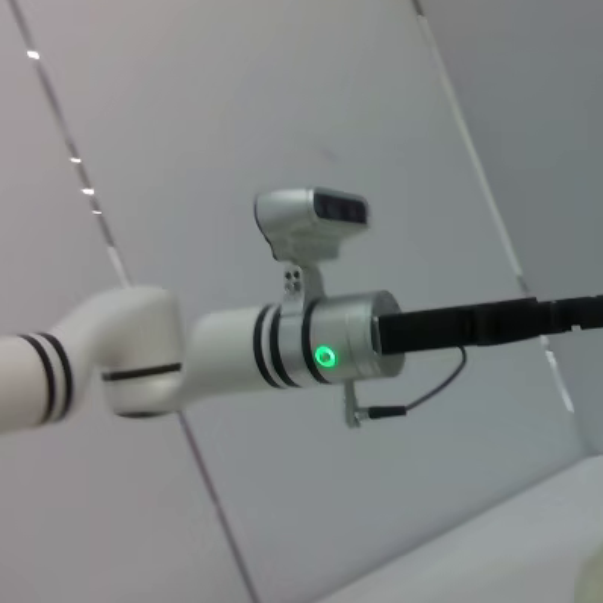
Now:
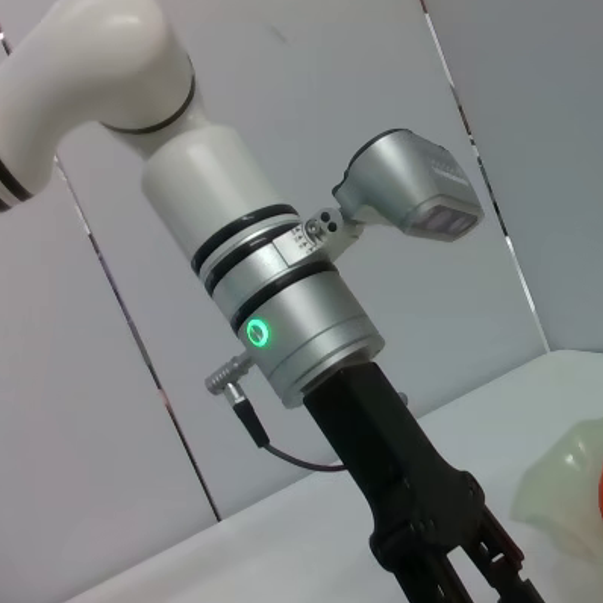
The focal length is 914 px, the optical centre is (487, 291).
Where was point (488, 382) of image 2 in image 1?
[530, 488]
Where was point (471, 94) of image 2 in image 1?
[509, 209]
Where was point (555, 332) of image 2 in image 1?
[594, 438]
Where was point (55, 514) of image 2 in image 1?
out of view
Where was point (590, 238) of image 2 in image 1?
out of view
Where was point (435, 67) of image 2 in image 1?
[474, 185]
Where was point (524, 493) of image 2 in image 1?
[585, 583]
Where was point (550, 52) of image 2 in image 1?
[586, 167]
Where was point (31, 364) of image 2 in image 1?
[90, 471]
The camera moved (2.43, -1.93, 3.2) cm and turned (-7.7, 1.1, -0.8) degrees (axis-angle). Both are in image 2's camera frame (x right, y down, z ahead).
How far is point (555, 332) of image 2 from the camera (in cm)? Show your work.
Match in image 1: (594, 438)
Lens distortion: small
Corrected for the turn = (594, 438) rotated by (7.7, -1.1, 0.8) degrees = (574, 315)
Disparity in x = 574 - 555 = 19 px
Pixels from centre = 574 - 487 = 87 px
Depth = (focal length * move right - pixels from centre * move ahead) / disparity = (914 * 2.43 - 87 * 3.2) / 19 = (2221.02 - 278.4) / 19 = 1942.62 / 19 = 102.2 cm
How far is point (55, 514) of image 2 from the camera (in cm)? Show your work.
Match in image 1: out of view, so can't triangulate
Depth by eye: about 84.0 cm
